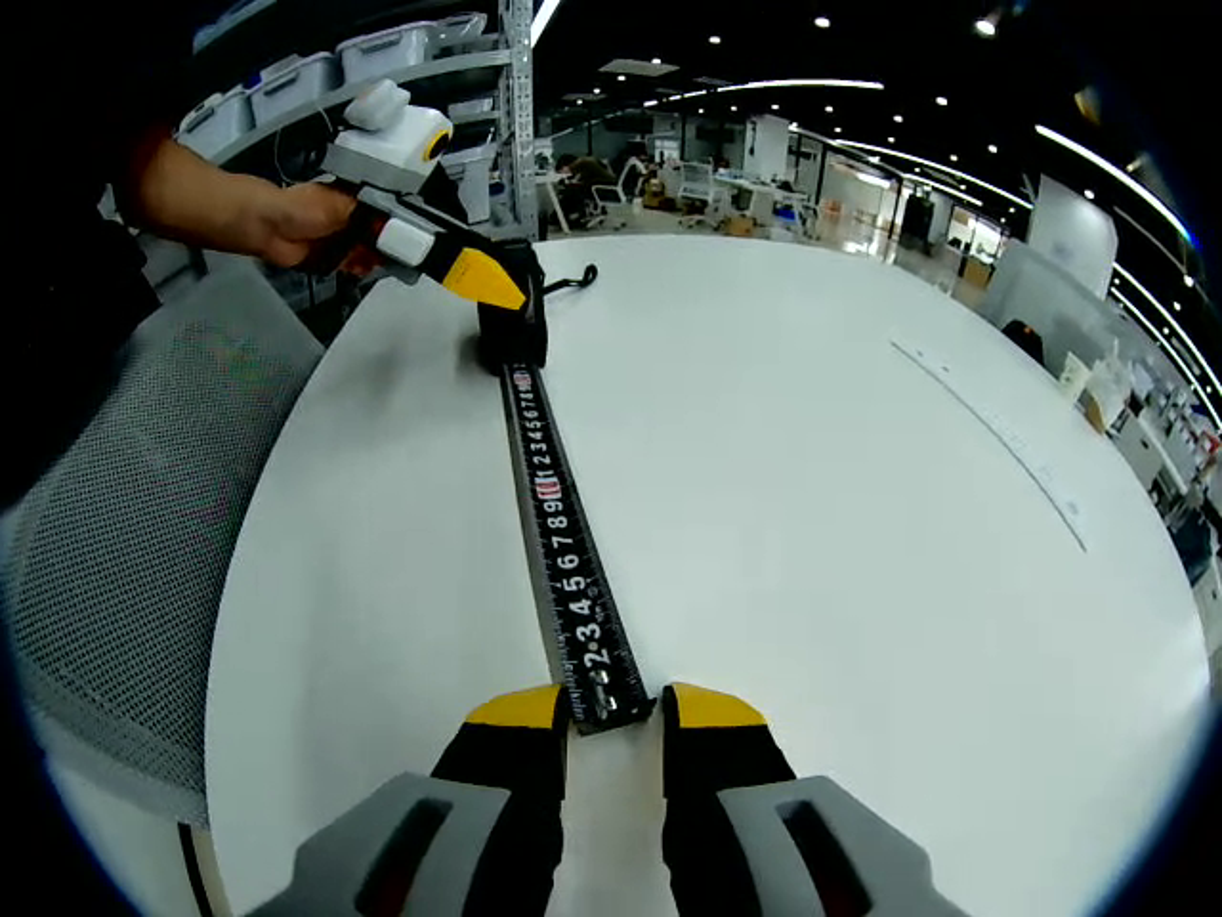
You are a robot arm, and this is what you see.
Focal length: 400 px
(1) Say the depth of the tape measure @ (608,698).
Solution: Looks like 107mm.
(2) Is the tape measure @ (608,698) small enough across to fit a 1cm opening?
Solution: Nope.
